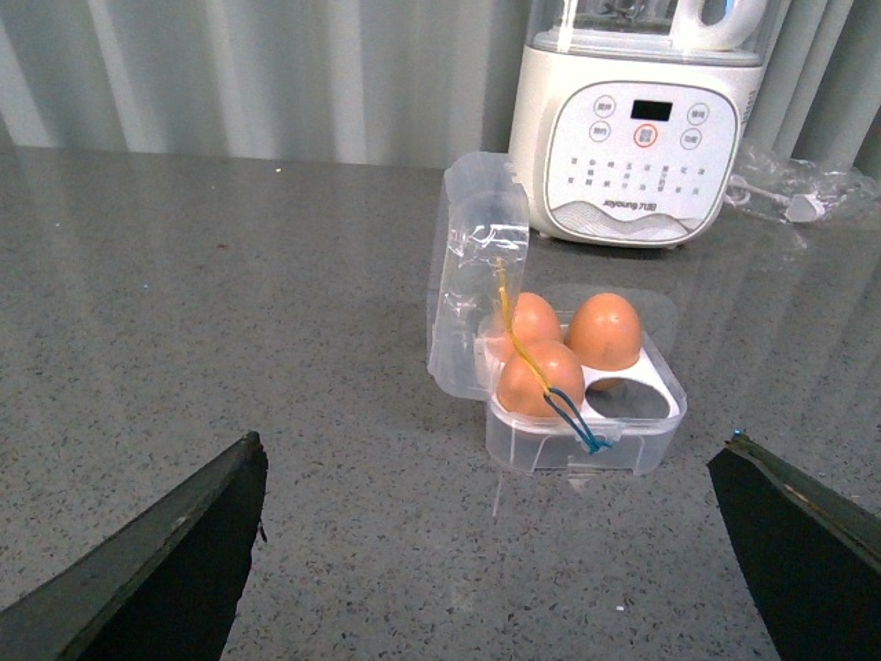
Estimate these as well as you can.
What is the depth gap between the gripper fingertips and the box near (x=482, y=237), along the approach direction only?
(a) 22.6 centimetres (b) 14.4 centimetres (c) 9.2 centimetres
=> b
